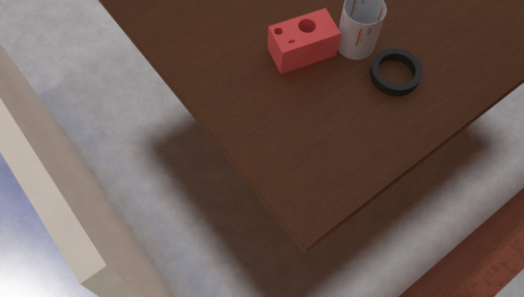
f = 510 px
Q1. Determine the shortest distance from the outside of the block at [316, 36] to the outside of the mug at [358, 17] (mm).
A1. 10 mm.

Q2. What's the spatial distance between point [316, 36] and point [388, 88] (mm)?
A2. 180 mm.

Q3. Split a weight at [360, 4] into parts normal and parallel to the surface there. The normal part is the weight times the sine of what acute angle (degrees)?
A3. 0 deg.

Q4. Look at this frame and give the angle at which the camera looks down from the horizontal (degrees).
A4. 64 deg.

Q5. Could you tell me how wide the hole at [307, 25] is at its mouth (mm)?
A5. 36 mm.

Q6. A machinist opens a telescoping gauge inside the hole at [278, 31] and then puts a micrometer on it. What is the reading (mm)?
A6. 18 mm.

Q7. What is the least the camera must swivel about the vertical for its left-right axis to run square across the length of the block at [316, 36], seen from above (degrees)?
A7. 67 deg.

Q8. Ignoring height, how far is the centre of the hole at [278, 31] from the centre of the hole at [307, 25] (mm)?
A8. 60 mm.

